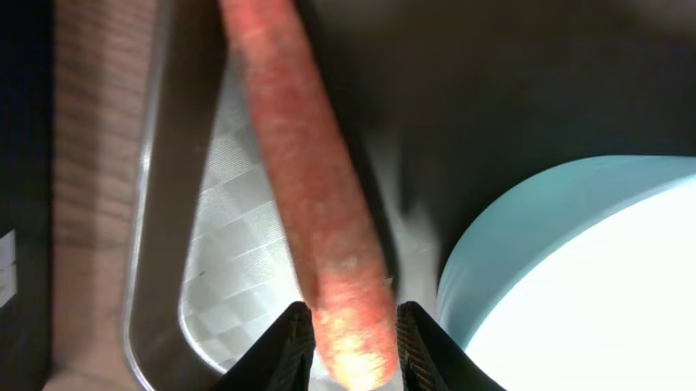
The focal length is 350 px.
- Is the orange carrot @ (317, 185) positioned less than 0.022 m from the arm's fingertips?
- no
